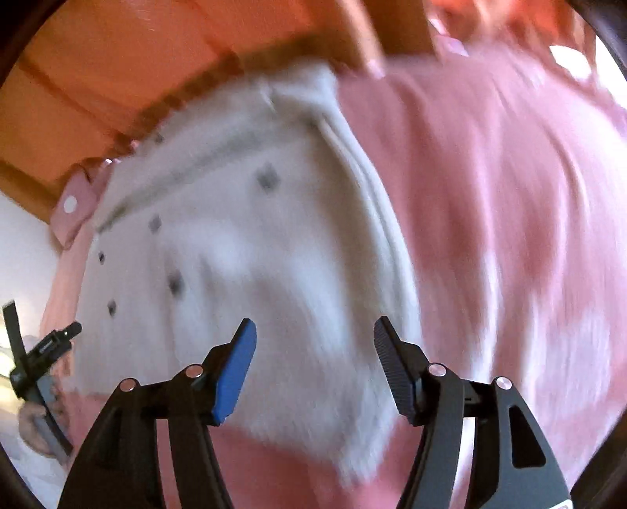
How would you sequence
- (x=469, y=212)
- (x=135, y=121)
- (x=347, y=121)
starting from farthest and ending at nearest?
(x=135, y=121) → (x=347, y=121) → (x=469, y=212)

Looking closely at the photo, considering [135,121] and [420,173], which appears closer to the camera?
[420,173]

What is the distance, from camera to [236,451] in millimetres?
130

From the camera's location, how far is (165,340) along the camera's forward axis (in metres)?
0.187

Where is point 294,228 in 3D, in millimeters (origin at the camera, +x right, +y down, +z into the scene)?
(-17, -24, 181)

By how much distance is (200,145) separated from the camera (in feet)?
0.900

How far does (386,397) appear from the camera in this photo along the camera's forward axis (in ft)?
0.390

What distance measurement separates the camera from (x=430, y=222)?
0.148 metres

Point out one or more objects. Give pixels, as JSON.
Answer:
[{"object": "orange garment", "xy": [129, 51]}]

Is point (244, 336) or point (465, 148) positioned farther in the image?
point (465, 148)

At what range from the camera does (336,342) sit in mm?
139

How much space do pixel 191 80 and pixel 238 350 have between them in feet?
1.637

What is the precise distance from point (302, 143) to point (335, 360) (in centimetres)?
18.8

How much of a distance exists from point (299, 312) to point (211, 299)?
8.1cm

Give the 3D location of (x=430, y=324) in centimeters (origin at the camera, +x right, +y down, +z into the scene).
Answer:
(6.6, 3.8, 12.8)

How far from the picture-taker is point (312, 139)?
0.685ft

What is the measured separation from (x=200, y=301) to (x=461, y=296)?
0.198 metres

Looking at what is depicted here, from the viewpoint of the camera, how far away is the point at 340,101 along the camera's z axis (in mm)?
221
